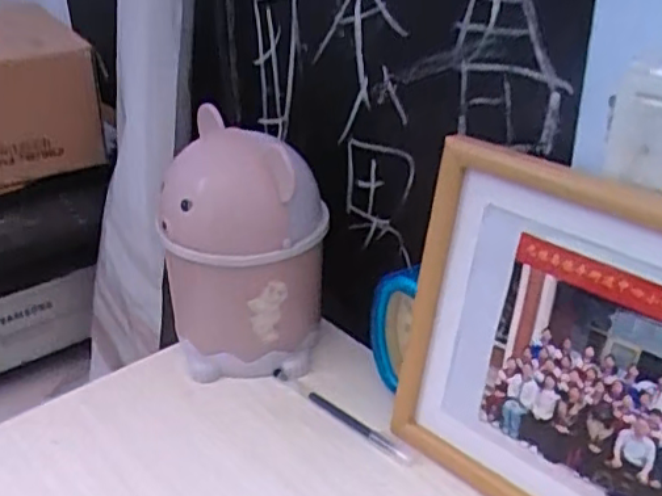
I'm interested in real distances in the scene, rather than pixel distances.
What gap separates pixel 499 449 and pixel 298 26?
0.380 metres

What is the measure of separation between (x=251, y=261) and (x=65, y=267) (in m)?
0.299

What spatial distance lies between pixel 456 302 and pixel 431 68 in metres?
0.170

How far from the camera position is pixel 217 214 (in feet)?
1.916

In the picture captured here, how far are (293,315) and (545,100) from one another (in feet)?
0.835

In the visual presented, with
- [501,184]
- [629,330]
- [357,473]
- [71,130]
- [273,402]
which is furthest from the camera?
[71,130]

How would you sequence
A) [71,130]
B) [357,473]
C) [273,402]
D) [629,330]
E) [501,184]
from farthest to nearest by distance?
[71,130], [273,402], [357,473], [501,184], [629,330]

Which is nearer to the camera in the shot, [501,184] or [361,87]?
[501,184]

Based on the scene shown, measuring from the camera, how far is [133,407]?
1.980 feet

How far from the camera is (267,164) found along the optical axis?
0.582m

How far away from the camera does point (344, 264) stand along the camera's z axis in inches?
27.01

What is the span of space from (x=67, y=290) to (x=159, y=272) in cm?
17.2

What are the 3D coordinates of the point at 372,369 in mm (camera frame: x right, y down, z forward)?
(36, 105, 654)

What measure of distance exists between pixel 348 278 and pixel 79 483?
29.0 centimetres

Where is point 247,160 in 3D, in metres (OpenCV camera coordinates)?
(-0.067, -0.070, 0.603)

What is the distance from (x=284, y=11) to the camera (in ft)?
2.093

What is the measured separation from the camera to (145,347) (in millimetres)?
704

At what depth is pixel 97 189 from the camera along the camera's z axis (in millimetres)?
767

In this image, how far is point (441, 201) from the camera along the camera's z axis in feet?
1.661

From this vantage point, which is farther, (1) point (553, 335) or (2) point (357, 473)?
(2) point (357, 473)

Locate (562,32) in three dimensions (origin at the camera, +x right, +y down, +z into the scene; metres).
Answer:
(0.136, -0.127, 0.448)

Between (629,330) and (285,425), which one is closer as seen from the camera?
(629,330)

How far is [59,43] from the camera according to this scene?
2.470ft
